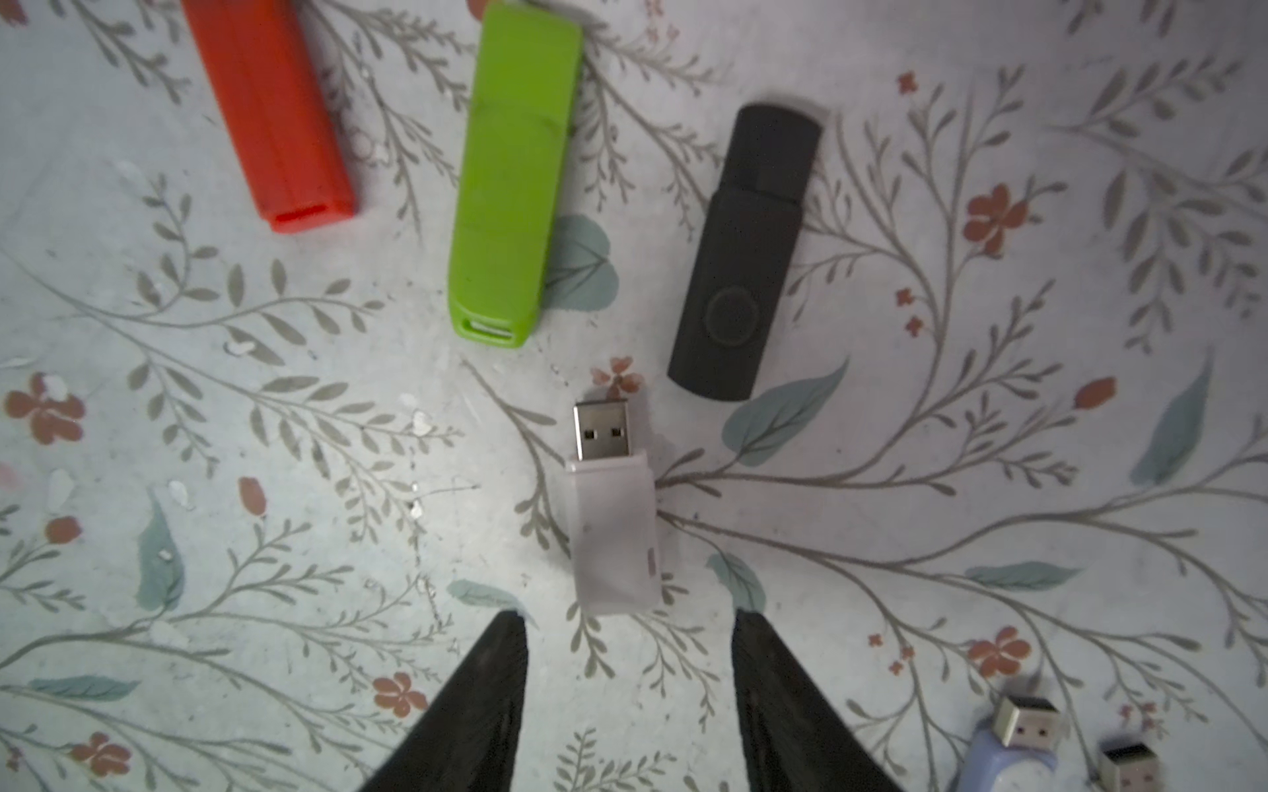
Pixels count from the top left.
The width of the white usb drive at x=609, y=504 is 20 millimeters.
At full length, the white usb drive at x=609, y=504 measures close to 49 millimeters.
